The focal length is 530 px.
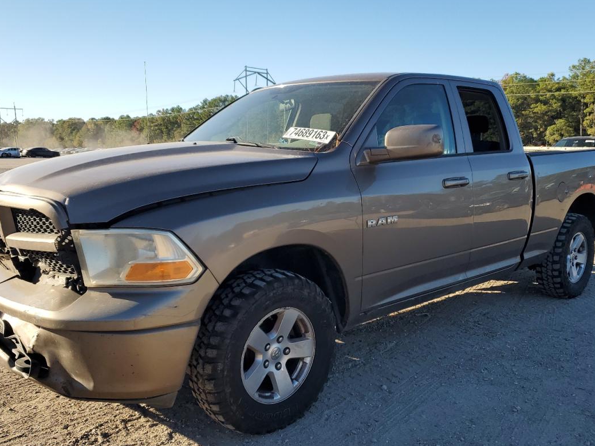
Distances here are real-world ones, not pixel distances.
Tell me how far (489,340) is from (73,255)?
3170 millimetres

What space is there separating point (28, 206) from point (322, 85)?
219cm

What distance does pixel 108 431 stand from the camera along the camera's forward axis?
9.31ft

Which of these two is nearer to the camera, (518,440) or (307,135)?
(518,440)

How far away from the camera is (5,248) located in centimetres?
281

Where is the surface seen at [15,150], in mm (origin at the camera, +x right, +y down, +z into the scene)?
(-35380, -9036, 67546)

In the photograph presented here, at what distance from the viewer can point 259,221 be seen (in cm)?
261

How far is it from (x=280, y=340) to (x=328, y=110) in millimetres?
1589

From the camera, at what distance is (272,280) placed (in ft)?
8.74

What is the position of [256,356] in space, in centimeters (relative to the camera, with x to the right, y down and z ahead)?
(-21, 69, 270)

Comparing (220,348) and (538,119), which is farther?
(538,119)

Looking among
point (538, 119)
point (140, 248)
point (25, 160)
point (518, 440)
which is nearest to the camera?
point (140, 248)

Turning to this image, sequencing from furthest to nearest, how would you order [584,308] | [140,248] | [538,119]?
[538,119] > [584,308] > [140,248]

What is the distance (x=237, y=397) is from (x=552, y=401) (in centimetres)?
194

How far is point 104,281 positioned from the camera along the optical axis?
2294mm

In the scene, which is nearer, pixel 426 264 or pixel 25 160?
pixel 426 264

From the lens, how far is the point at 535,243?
470 centimetres

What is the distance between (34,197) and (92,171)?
12.3 inches

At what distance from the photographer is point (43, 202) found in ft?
7.86

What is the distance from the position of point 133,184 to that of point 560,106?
82475 millimetres

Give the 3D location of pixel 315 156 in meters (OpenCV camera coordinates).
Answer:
(0.11, -0.39, 3.06)

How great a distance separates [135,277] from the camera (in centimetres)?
230

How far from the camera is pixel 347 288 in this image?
10.2 ft
